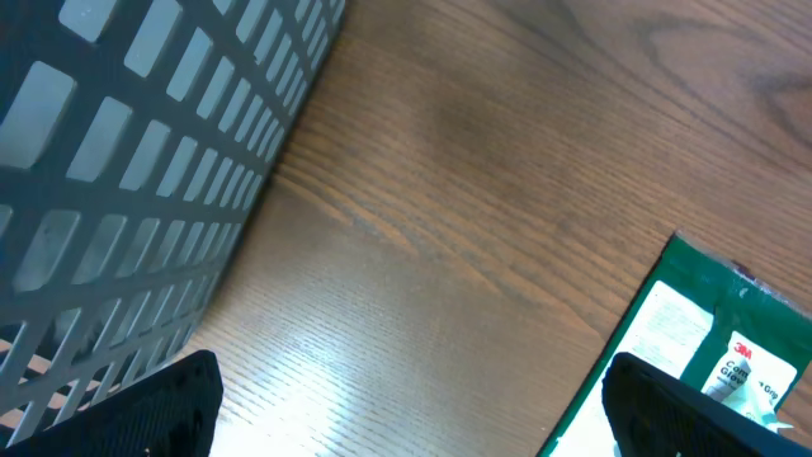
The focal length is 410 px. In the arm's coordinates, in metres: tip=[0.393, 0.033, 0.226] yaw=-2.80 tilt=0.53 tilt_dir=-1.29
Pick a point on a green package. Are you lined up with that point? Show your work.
Green package: at (708, 325)
Where the gripper would land: (397, 294)
Error right in the picture ≈ 0.247 m
Error up in the picture ≈ -0.023 m
Picture right, in the arm's axes = (cos(yaw), sin(yaw)) = (cos(-2.80), sin(-2.80)) = (-0.942, -0.335)
Picture up, in the arm's axes = (-sin(yaw), cos(yaw)) = (0.335, -0.942)
Move = error right × picture right + error up × picture up = 0.247 × (-0.942, -0.335) + (-0.023) × (0.335, -0.942) = (-0.240, -0.061) m
Goal = tip + move = (0.393, 0.033) + (-0.240, -0.061) = (0.153, -0.028) m
Length of the move = √((-0.240)² + (-0.061)²) = 0.248 m
Lined up (within 0.02 m)? 0.248 ≥ 0.02, so no
